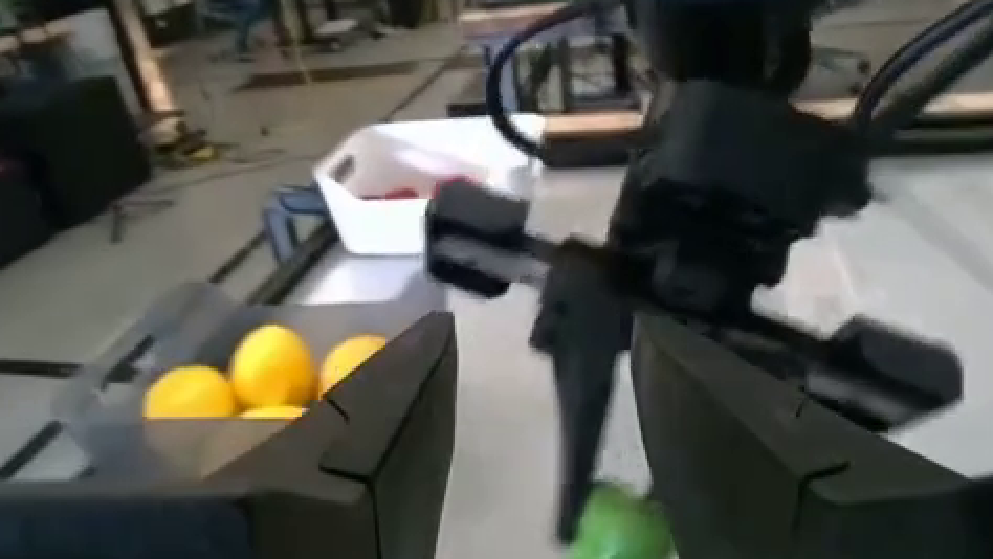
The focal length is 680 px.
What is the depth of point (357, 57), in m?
5.198
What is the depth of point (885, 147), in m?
0.651
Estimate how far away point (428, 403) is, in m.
0.078
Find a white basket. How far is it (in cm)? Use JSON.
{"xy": [399, 153], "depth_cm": 70.8}
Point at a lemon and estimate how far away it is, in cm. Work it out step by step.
Location: (273, 373)
Edge pixels: (231, 366), (313, 366)
Apparent size = 313 - 231 = 82 px
Real size ≈ 5.0 cm
Depth = focal length × real size / apparent size = 680 × 5.0 / 82 = 41.5 cm
